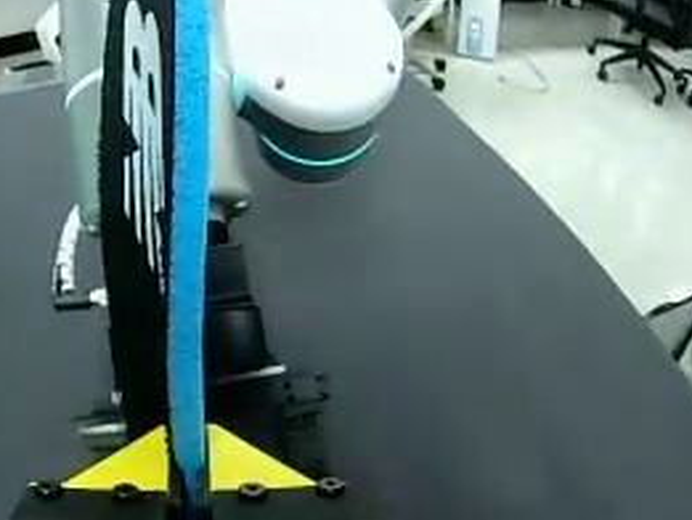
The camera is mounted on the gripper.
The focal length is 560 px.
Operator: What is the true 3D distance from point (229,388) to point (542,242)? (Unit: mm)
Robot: Around 377 millimetres.
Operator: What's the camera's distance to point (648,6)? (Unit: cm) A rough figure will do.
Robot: About 252 centimetres from the camera.
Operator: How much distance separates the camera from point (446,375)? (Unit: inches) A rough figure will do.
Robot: It's 16 inches away.
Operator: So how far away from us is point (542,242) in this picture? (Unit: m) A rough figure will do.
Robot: The camera is 0.54 metres from point (542,242).
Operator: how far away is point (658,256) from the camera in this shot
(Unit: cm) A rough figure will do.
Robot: Maybe 177 centimetres.
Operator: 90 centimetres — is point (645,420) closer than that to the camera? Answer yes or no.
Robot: Yes.
